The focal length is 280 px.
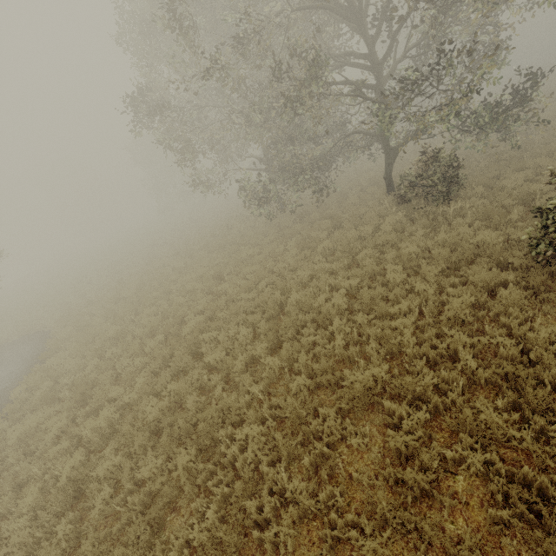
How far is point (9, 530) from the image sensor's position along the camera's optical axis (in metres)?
5.85

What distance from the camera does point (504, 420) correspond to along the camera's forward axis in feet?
13.4

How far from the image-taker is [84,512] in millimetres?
5672

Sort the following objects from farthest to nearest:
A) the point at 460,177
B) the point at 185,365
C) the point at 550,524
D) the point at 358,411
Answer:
the point at 460,177, the point at 185,365, the point at 358,411, the point at 550,524

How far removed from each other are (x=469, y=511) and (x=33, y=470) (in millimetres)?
9203

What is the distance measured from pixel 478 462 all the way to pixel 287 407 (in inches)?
127

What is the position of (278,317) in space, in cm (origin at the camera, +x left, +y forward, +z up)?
(-1, 937, -133)

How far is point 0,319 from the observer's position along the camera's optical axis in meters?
23.7

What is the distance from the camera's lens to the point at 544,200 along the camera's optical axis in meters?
8.92

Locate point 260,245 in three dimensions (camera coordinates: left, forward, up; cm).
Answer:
(104, 1628, 191)

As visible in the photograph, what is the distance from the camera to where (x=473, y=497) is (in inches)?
150

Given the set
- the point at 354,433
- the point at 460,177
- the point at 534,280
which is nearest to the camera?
the point at 354,433

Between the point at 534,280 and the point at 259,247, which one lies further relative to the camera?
the point at 259,247

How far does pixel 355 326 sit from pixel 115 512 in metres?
6.54

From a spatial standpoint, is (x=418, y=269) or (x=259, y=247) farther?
(x=259, y=247)

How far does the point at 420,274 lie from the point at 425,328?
7.28ft

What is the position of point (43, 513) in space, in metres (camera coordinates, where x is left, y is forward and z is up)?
(4.74, 5.63, -4.78)

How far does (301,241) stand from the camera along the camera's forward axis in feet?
47.7

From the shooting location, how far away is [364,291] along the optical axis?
8047mm

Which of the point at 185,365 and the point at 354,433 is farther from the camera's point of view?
the point at 185,365

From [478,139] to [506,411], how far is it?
11.9 meters
